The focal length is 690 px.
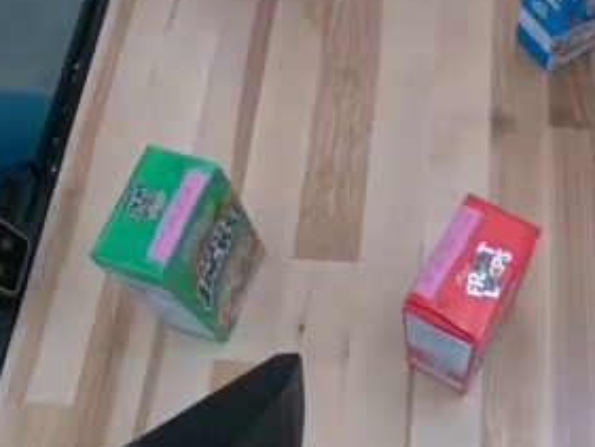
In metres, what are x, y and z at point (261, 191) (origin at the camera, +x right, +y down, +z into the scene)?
(-0.024, -0.023, 0.516)

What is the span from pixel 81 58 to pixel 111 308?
0.747 ft

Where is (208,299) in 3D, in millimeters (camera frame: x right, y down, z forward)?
(-52, 47, 426)

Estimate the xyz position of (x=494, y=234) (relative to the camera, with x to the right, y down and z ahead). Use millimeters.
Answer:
(101, 5, 338)

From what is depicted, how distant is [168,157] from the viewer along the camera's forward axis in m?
0.394

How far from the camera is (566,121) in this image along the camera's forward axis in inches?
19.63

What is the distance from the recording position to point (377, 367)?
44.0cm

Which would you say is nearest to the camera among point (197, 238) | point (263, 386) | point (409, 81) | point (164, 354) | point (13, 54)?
point (263, 386)

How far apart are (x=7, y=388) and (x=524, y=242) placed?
35.3 cm

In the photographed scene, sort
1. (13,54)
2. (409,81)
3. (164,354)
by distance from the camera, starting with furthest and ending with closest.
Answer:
(13,54)
(409,81)
(164,354)

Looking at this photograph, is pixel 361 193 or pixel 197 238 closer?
pixel 197 238

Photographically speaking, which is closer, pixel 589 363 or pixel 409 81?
pixel 589 363

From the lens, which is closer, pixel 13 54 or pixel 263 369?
pixel 263 369

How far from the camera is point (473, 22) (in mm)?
554

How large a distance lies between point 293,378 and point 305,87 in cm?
47.3

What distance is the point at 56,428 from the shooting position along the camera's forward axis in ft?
1.513

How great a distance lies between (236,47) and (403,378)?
30.7 centimetres

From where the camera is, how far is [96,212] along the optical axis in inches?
20.92

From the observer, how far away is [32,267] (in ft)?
1.702

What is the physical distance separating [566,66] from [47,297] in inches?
16.64

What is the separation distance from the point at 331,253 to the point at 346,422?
0.120 metres

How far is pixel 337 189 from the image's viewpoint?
0.506 meters

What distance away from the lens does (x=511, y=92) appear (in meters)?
0.518
